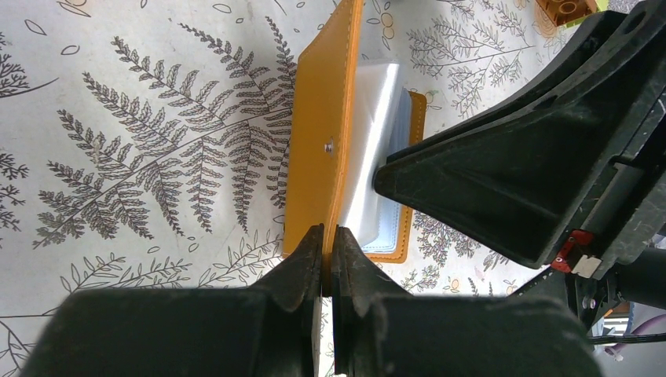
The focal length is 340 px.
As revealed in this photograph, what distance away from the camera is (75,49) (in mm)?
135

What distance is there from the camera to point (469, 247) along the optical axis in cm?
26.3

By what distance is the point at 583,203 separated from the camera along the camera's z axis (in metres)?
0.126

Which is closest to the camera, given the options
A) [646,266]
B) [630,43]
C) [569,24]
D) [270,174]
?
[630,43]

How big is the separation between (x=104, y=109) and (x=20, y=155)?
0.110ft

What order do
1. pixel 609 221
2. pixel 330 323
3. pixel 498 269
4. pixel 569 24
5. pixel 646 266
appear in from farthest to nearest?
pixel 646 266, pixel 569 24, pixel 498 269, pixel 330 323, pixel 609 221

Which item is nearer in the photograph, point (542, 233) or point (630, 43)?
point (630, 43)

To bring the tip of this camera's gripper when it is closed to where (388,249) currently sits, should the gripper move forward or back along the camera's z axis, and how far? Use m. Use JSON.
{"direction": "forward", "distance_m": 0.056}

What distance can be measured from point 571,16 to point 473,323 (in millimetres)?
383

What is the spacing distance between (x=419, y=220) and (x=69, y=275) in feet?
0.639

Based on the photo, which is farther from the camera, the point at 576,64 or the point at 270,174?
the point at 270,174

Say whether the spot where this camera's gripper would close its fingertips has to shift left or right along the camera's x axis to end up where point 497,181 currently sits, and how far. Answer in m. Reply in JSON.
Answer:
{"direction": "right", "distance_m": 0.072}

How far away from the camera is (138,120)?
0.147 meters

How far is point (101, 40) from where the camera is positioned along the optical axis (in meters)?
0.139

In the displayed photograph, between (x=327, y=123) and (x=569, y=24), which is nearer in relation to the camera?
(x=327, y=123)

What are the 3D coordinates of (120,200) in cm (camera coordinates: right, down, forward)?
(-9.2, 0.4, 14.4)

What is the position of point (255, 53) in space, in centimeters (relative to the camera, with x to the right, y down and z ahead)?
(-4.1, -7.1, 17.2)

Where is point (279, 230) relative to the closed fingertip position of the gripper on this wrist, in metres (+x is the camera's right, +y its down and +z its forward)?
(-0.027, 0.002, 0.033)

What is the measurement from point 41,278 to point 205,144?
0.274 ft

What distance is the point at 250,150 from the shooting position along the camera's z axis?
0.172 metres

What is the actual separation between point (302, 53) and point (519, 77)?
224mm

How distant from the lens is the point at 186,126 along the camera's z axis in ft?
0.514

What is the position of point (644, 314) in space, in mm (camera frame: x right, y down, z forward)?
(406, 160, 439)

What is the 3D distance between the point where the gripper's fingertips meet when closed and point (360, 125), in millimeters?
54

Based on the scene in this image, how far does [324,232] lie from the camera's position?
0.391ft

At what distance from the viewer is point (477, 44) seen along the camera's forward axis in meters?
0.261

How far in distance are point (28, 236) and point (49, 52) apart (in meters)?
0.072
